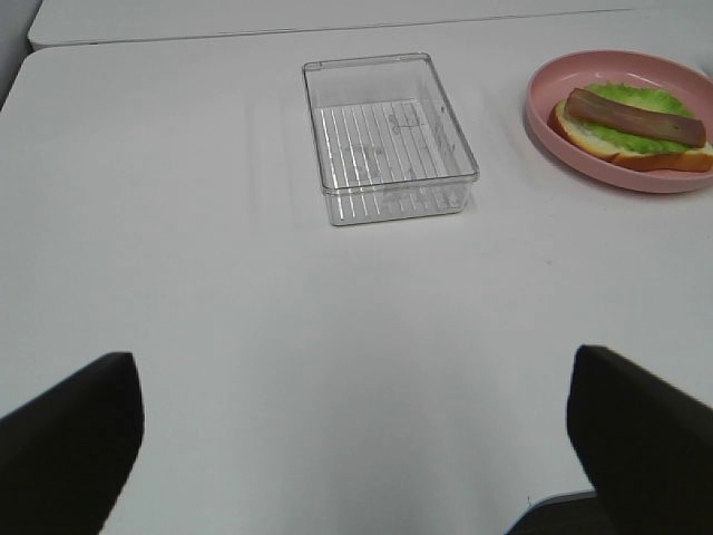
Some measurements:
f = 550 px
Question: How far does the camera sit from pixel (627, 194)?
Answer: 0.51 meters.

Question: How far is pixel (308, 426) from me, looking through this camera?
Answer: 0.36 meters.

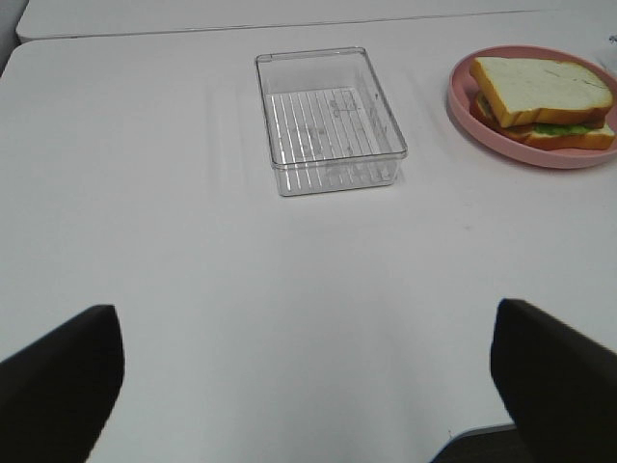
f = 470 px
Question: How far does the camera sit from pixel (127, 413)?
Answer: 0.34 meters.

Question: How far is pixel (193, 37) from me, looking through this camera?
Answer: 0.67 meters.

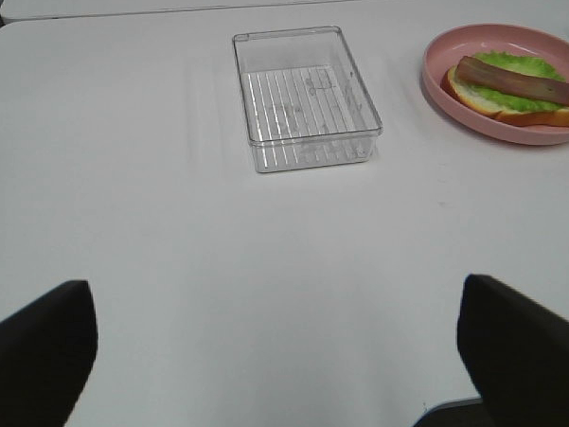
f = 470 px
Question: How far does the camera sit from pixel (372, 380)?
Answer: 0.36 meters.

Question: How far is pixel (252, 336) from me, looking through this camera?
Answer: 0.37 meters.

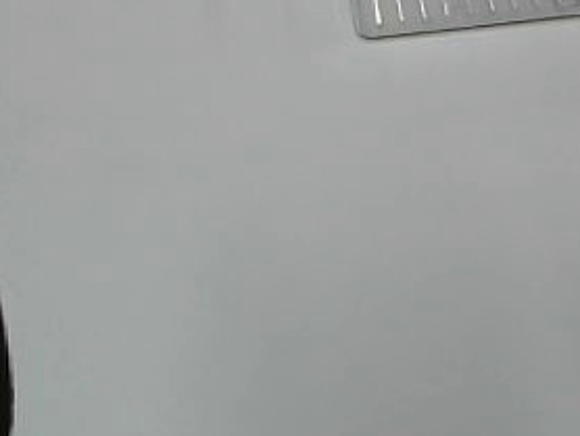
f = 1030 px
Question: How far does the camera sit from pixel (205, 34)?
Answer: 0.48 meters.

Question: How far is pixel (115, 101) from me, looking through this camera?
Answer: 0.46 meters.

